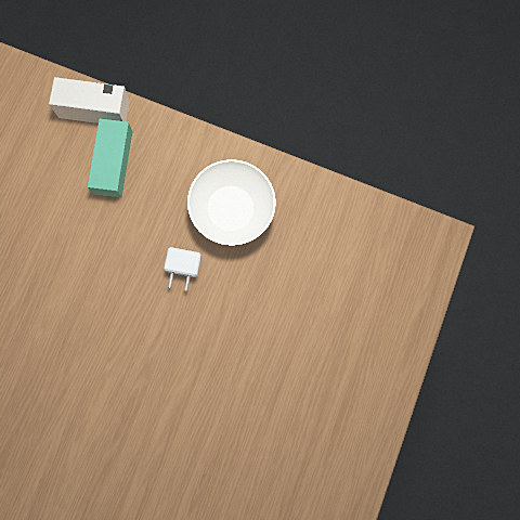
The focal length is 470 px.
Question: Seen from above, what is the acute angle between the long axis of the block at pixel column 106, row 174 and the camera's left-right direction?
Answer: 84°

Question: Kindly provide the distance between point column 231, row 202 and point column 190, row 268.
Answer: 9.4cm

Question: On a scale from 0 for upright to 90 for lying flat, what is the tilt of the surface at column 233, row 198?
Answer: 90°

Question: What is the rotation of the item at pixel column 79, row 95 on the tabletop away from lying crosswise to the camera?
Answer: 7°

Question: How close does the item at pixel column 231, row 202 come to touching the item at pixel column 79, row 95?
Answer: 11.6cm

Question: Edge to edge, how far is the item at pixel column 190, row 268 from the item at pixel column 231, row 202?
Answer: 2.2cm

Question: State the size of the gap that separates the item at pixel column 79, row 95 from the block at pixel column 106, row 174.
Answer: 0.5cm

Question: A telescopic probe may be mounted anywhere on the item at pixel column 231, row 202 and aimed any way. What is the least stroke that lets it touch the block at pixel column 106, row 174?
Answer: 8.2cm

